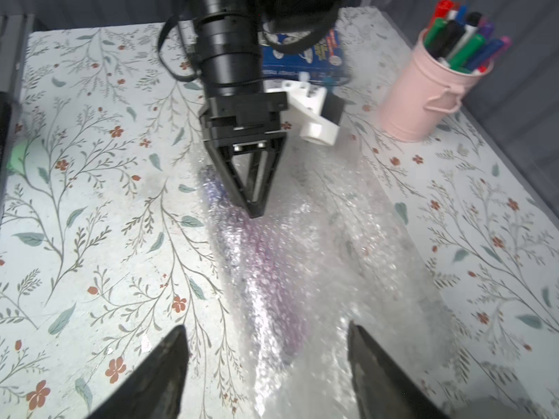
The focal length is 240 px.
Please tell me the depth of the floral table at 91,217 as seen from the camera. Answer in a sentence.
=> Its depth is about 27.3 centimetres.
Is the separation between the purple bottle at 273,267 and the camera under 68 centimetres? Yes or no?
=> yes
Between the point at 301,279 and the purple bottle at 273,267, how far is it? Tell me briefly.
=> About 3.5 centimetres.
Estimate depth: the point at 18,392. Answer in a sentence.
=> The point at 18,392 sits about 20.3 centimetres away.
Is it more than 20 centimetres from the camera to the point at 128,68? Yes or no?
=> yes
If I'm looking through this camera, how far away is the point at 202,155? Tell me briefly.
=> About 32.9 centimetres.
